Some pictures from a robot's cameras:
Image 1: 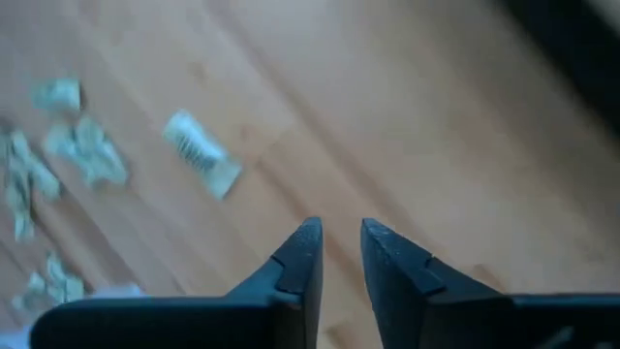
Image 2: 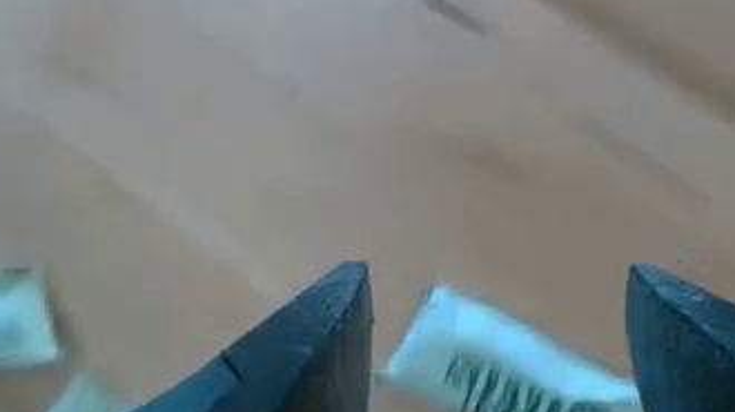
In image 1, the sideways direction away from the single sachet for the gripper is right.
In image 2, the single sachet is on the right.
